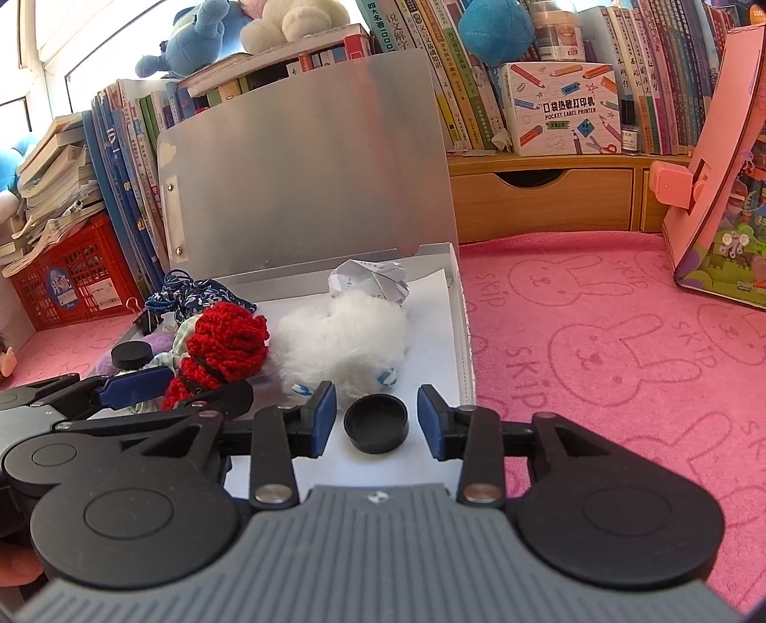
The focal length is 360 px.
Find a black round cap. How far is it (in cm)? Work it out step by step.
Position in the image: (377, 424)
Endpoints: (344, 427), (408, 420)
Span in the image = √((408 - 344)² + (427 - 420)²) = 64 px
True span ≈ 3.3 cm
Depth = focal length · true span / span in the image = 360 · 3.3 / 64 = 18.6 cm
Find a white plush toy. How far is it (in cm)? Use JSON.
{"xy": [345, 336], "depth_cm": 19.2}
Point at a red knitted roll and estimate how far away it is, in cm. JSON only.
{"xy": [220, 345], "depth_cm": 18.3}
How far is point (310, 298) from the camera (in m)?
0.317
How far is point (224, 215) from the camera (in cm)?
33.9
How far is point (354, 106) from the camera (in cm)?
28.7
